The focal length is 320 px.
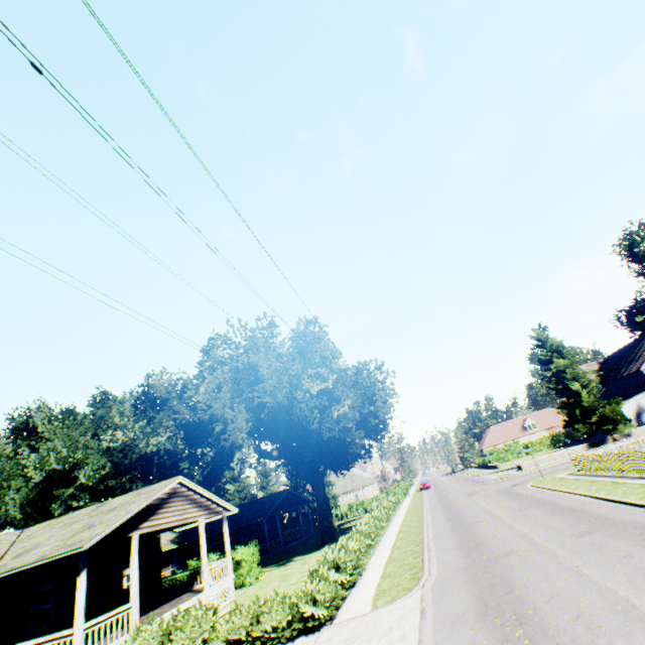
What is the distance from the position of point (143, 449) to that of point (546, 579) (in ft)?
138

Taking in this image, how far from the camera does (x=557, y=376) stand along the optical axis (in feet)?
139

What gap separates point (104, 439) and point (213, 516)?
28.8 m

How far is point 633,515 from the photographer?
12109 millimetres

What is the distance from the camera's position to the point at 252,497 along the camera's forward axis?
187 feet

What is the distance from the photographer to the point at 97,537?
12.4 m

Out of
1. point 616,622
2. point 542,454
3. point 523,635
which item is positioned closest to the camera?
point 616,622

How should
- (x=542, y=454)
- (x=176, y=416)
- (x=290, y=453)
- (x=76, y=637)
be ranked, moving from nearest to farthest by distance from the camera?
(x=76, y=637), (x=290, y=453), (x=176, y=416), (x=542, y=454)

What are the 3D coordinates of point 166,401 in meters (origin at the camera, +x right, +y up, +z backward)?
(-24.32, -12.36, -50.38)

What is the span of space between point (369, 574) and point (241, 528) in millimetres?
28982

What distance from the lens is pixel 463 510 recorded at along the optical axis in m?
24.5

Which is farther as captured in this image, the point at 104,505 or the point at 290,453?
the point at 290,453

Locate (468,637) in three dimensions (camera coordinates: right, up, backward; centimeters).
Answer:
(337, -728, -745)

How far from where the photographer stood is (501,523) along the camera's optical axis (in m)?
17.0

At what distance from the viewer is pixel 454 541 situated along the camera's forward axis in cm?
1639

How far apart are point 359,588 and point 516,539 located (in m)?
6.88

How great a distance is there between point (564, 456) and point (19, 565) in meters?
48.2

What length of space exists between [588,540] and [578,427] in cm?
3529

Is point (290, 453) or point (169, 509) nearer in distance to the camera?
point (169, 509)

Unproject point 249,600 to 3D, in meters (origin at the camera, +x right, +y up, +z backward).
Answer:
(-3.98, -15.13, -17.58)

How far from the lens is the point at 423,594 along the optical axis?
10.8m

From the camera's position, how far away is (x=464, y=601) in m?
9.37
